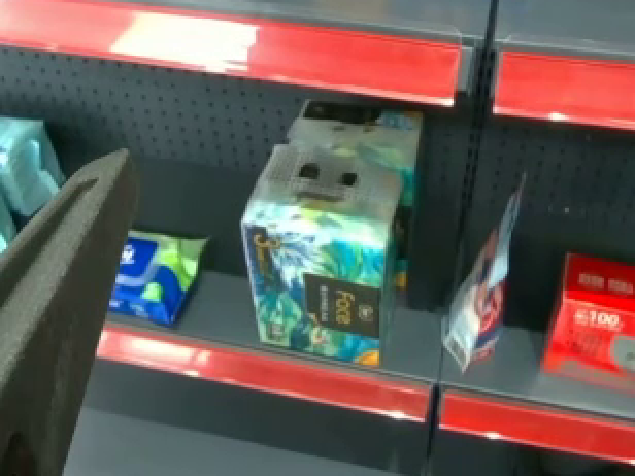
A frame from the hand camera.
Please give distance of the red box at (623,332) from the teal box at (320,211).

About 312 mm

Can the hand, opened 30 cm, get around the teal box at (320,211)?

Yes

